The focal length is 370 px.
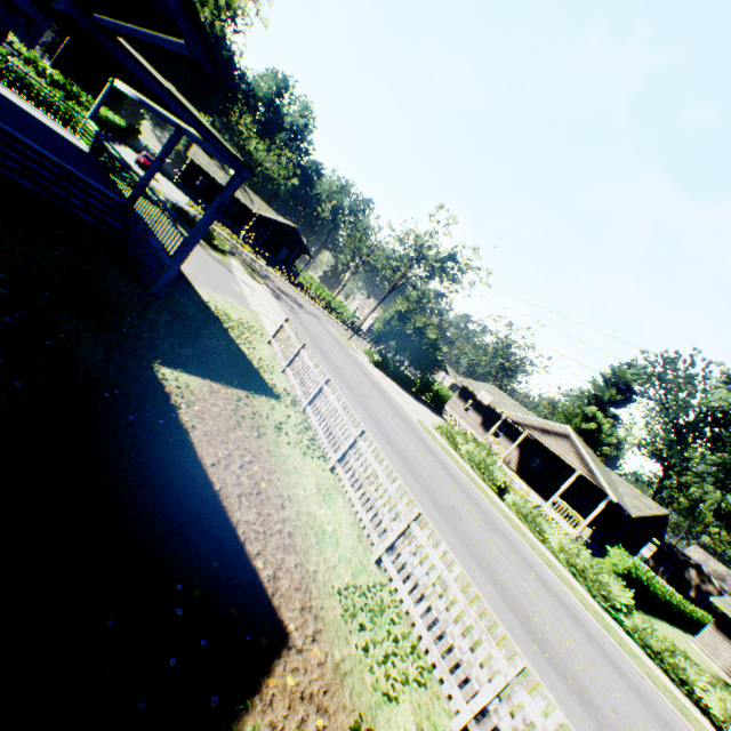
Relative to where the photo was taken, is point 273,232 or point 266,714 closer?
point 266,714

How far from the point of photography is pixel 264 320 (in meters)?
17.4

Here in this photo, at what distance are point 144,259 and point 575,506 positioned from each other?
145 feet

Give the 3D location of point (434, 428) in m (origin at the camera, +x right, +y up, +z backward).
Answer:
(5.20, -4.77, -27.52)

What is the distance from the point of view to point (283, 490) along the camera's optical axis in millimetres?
6652

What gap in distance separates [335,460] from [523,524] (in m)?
15.9

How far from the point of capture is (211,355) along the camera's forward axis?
958 cm

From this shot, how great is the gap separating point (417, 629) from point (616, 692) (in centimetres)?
816

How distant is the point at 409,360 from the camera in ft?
135

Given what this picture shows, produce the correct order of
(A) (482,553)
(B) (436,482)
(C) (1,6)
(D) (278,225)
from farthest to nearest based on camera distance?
(D) (278,225) → (B) (436,482) → (A) (482,553) → (C) (1,6)

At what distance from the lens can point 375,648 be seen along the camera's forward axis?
16.1 ft

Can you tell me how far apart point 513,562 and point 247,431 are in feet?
35.9

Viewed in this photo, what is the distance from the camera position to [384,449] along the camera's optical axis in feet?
44.7

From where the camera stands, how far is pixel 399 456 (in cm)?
1423

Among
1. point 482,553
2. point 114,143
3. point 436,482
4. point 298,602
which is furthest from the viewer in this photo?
point 114,143

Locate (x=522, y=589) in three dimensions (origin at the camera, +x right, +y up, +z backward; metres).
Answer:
(4.80, -6.87, -11.18)

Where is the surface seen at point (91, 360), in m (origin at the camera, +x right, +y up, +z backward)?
(-4.44, 0.08, -5.93)

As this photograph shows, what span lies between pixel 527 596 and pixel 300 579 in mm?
9101

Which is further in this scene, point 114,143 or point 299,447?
point 114,143

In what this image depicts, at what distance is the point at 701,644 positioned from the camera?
26.6 m

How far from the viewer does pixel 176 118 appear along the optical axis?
12969 mm

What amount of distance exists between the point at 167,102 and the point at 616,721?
17.0 m

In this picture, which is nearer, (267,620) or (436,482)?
(267,620)
